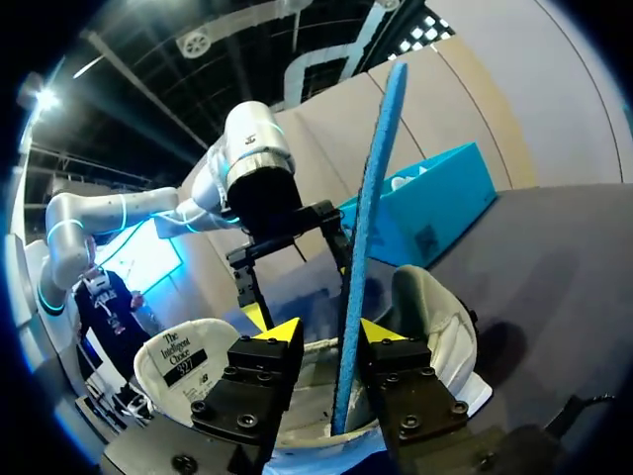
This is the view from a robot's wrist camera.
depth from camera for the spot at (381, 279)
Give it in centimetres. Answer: 38.6 centimetres
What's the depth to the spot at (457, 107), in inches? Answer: 55.3 inches
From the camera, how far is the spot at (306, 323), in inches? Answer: 15.4 inches
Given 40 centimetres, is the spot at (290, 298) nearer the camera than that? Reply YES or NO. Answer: NO
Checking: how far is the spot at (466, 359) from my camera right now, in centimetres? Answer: 9.4 centimetres
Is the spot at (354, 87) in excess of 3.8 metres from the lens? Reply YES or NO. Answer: NO
